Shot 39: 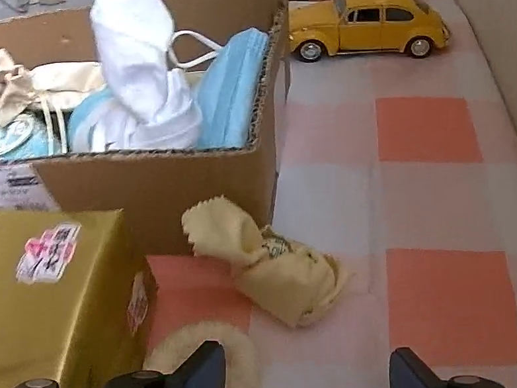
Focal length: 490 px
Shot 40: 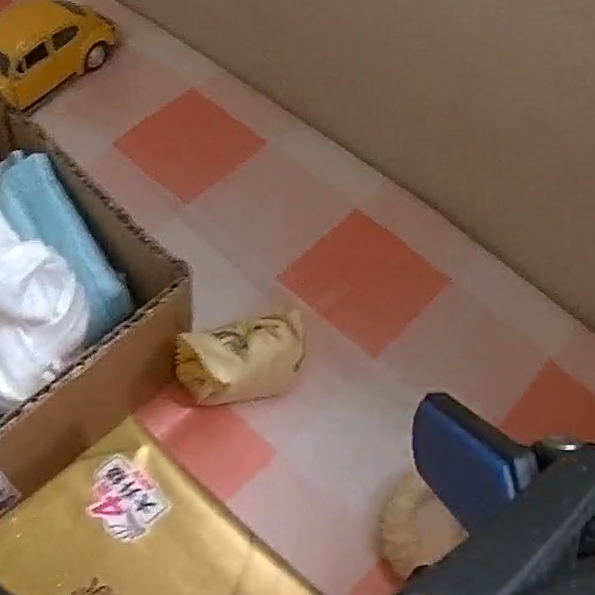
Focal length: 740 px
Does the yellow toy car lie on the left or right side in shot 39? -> right
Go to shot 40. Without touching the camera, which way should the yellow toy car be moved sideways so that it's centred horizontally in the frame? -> right
